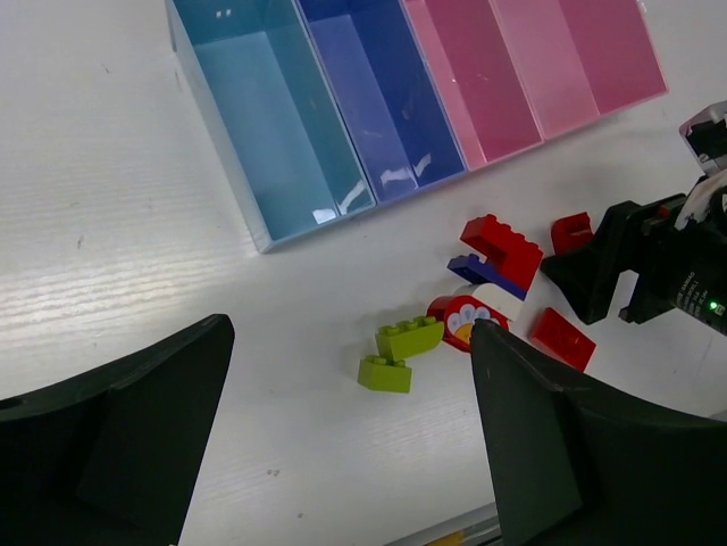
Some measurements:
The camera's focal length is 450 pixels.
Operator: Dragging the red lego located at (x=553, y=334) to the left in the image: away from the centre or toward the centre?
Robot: Toward the centre
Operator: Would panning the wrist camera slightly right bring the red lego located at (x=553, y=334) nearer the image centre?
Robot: Yes
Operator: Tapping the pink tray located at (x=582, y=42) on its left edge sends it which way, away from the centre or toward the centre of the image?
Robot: Away from the centre
